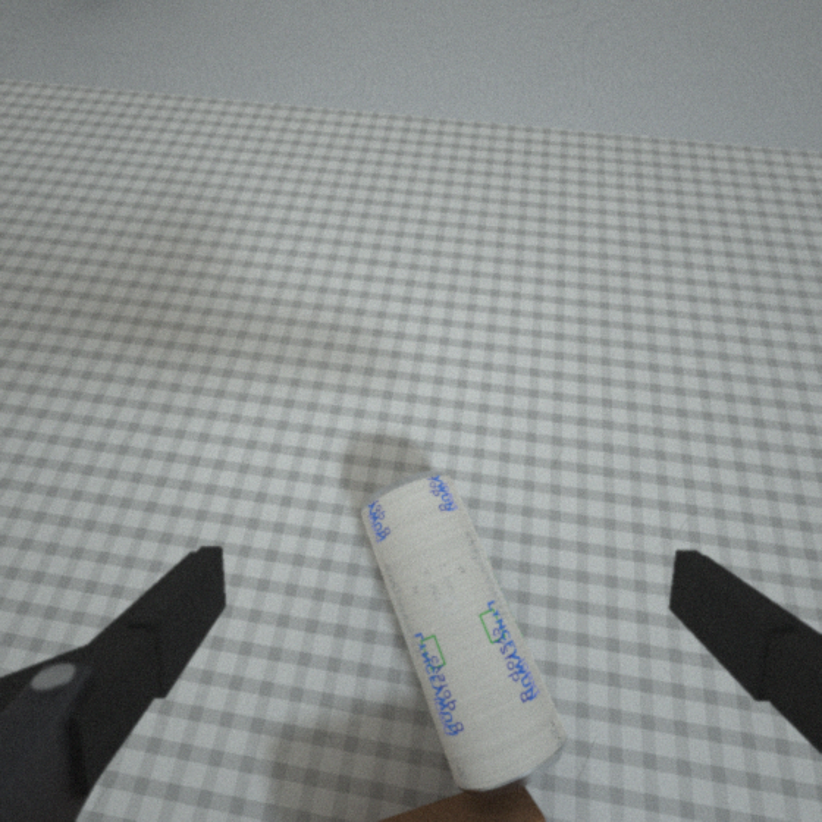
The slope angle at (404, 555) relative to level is 30°.
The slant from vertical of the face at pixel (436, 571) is 85°.
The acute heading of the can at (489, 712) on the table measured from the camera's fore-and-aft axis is 20°.
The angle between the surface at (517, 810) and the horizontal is 90°.
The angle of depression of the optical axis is 65°.
